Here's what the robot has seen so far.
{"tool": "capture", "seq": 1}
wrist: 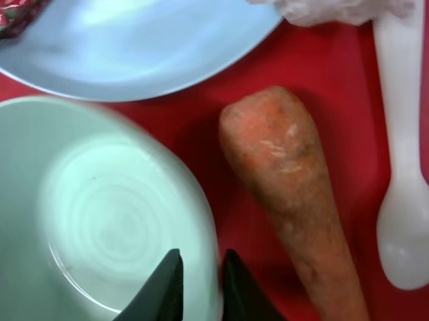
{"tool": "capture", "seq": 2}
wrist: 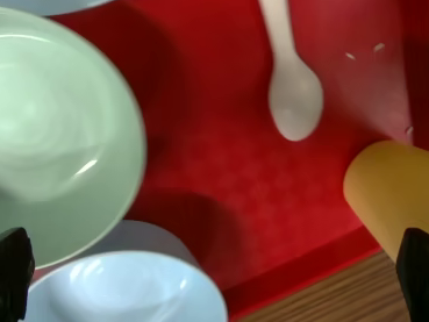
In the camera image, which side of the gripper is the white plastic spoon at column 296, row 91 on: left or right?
right
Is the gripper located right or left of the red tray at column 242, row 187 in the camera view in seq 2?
left
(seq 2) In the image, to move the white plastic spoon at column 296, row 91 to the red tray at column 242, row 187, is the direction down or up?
down
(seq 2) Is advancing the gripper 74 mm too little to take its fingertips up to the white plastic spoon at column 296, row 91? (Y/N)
Y.
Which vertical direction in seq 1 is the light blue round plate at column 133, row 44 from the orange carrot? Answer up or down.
up
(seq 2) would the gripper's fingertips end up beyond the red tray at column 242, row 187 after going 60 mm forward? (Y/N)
N.
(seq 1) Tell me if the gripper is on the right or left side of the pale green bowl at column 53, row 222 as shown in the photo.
right
